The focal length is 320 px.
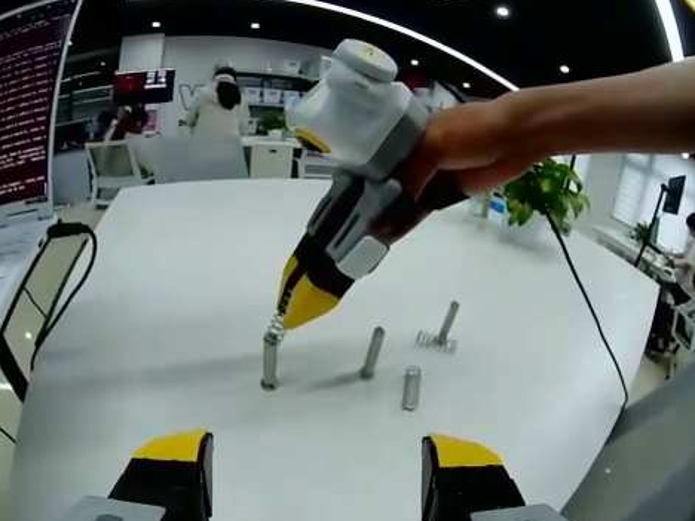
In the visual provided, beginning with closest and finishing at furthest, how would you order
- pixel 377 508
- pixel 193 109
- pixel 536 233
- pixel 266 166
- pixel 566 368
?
pixel 377 508 < pixel 566 368 < pixel 536 233 < pixel 193 109 < pixel 266 166

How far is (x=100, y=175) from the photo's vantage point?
71.86 inches

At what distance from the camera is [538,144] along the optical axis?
0.581 feet

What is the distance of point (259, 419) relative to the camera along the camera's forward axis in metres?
0.23

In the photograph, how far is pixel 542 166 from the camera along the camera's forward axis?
2.579 feet

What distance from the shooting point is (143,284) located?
38.1cm

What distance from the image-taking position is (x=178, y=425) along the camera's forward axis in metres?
0.21

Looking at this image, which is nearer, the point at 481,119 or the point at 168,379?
the point at 481,119

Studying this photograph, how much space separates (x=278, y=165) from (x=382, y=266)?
2.66m

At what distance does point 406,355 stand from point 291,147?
9.570 ft

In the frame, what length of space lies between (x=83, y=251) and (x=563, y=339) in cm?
87.9

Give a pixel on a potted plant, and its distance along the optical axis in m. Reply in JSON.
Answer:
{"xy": [547, 192], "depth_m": 0.775}

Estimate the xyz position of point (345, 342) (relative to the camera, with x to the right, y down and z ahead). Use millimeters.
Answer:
(-2, 93, 351)

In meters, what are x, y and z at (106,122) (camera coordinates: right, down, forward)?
(-3.942, -2.492, 3.756)

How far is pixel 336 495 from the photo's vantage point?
0.18 meters

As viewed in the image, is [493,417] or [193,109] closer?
[493,417]

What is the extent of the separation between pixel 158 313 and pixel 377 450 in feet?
0.97

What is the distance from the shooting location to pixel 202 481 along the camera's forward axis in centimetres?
6.5
